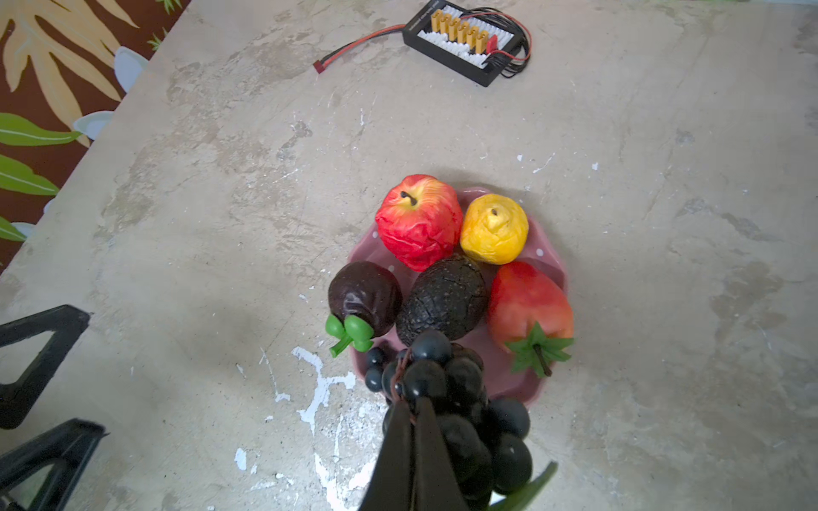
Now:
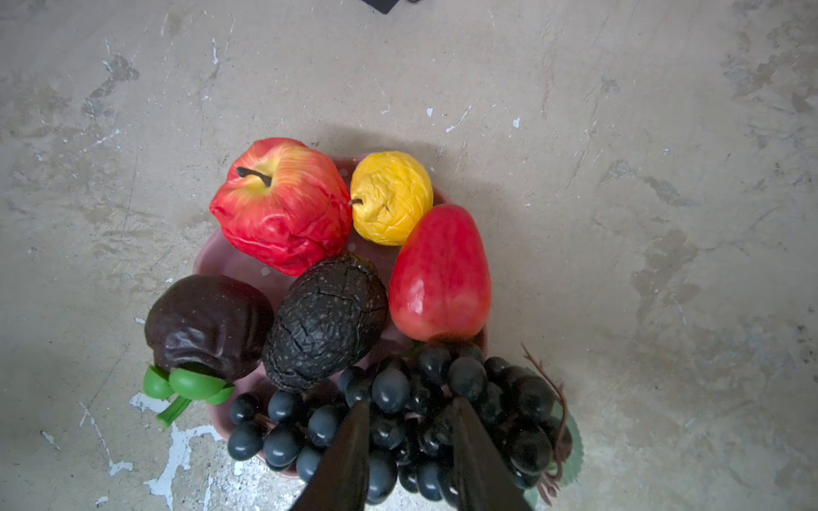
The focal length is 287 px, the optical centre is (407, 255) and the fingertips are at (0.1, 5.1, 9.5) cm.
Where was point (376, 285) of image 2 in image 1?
[481, 279]
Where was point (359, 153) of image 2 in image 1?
[463, 187]
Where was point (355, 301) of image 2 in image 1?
[468, 288]
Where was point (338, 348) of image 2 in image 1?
[455, 318]
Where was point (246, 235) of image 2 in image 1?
[400, 235]
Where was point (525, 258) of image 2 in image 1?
[602, 275]
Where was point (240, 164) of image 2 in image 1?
[399, 189]
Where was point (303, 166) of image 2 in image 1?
[440, 192]
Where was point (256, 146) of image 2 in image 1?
[408, 179]
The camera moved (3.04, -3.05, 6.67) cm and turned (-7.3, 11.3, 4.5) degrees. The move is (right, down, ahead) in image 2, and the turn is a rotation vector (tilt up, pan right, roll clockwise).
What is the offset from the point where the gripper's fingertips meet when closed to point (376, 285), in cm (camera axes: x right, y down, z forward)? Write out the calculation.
In image 1: (481, 279)
Lens distortion: small
Without the rotation = (481, 279) rotated by (7.3, -11.3, -4.5) degrees = (423, 239)
Disparity in x = 423 − 376 = 47 px
Pixels from centre = 423 − 407 = 16 px
Depth = (focal length × move right − pixels from centre × move ahead) ÷ disparity = (287 × 3.04 − 16 × 6.67) ÷ 47 = (872.48 − 106.72) ÷ 47 = 765.76 ÷ 47 = 16.3 cm
Right of the camera = (x − centre x) × depth ÷ focal length = (376 − 407) × 16.3 ÷ 287 = -1.8 cm
Down from the camera = (y − centre y) × depth ÷ focal length = (285 − 255) × 16.3 ÷ 287 = 1.7 cm
From the fingertips = (right, down, depth) − fingertips = (-1.8, 1.7, 16.3) − (0.1, 5.1, 9.5) = (-1.9, -3.4, 6.8) cm
Would closing now pinch that exact spot? no
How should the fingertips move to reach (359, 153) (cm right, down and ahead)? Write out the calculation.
In image 1: (463, 187)
Lens distortion: small
Without the rotation = (463, 187) rotated by (7.3, -11.3, -4.5) degrees = (400, 146)
Disparity in x = 400 − 359 = 41 px
Pixels from centre = 400 − 407 = -7 px
Depth = (focal length × move right − pixels from centre × move ahead) ÷ disparity = (287 × 3.04 − (-7) × 6.67) ÷ 41 = (872.48 − (-46.69)) ÷ 41 = 919.17 ÷ 41 = 22.4 cm
Right of the camera ≈ -3.7 cm
Down from the camera ≈ -7.4 cm
From the fingertips = (right, down, depth) − fingertips = (-3.7, -7.4, 22.4) − (0.1, 5.1, 9.5) = (-3.8, -12.5, 12.9) cm
Would closing now pinch that exact spot? no
